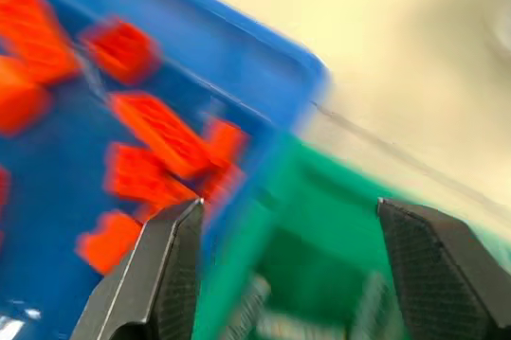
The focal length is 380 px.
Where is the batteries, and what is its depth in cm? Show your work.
Pixel: (242, 319)
Edges: (232, 314), (253, 325)
Span in pixels = √((253 - 232)² + (325 - 314)²) = 24 px
Physical span ≈ 1.3 cm
Distance = focal length × physical span / span in pixels = 380 × 1.3 / 24 = 20.6 cm
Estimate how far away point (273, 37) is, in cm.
23.7
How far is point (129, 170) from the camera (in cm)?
21.1
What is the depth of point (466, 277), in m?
0.06
